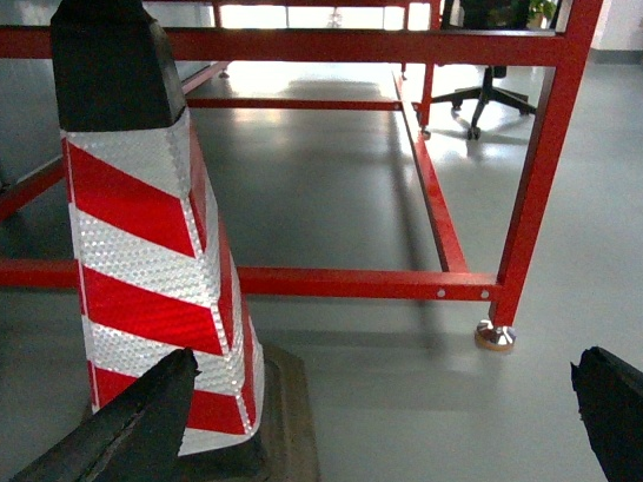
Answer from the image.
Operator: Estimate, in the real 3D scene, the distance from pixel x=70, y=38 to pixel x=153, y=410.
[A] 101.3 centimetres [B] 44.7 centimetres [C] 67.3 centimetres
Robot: [B]
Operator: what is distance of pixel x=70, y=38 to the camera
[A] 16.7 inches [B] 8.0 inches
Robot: [A]
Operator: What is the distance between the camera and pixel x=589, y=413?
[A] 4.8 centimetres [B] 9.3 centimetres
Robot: [B]
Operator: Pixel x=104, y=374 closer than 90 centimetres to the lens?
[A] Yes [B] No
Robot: [A]
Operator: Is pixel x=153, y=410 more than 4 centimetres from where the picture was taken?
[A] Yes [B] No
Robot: [A]
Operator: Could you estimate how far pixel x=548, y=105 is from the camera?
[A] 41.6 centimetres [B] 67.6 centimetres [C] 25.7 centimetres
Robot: [B]
